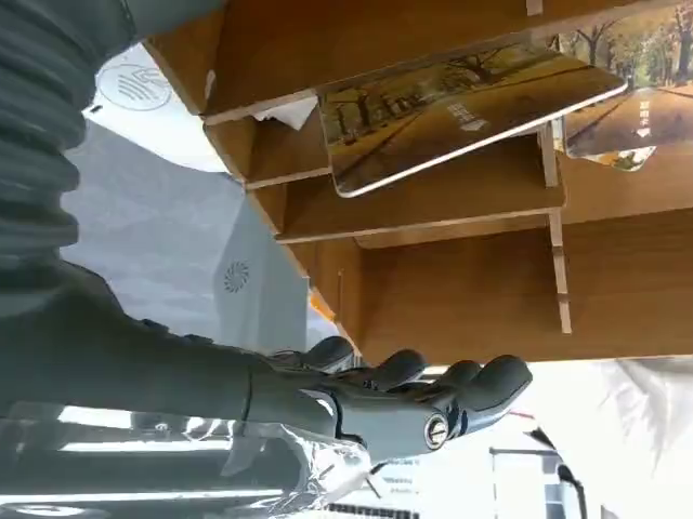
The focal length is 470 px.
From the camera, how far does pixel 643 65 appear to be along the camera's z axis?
151 mm

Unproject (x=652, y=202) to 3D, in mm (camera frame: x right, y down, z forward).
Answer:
(135, -25, 194)

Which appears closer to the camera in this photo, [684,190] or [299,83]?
[299,83]

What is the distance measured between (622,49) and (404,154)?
4.34 inches

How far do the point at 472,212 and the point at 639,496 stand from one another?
65.2cm

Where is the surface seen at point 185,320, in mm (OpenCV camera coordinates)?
(-1365, 526, 4149)

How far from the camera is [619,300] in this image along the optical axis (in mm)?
190

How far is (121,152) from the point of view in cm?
175.8

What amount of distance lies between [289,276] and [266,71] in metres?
1.25

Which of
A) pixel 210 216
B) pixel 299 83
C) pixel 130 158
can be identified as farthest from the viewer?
pixel 210 216

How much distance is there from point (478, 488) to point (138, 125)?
5.91 meters

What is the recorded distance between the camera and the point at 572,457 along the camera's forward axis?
62.1 cm

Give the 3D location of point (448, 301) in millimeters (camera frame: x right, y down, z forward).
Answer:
(49, 20, 222)

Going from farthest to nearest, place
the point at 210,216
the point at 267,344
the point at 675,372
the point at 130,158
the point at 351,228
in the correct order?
the point at 210,216
the point at 130,158
the point at 267,344
the point at 675,372
the point at 351,228

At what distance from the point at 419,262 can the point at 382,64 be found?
125mm

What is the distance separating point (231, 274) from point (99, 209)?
1.17 metres

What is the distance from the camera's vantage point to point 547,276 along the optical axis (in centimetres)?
20.6

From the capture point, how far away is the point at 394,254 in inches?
9.58

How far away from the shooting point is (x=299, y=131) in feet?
0.53

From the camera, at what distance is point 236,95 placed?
0.481 feet

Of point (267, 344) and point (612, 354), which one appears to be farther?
point (267, 344)

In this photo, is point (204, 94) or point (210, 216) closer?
point (204, 94)

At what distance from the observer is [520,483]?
5.49 meters
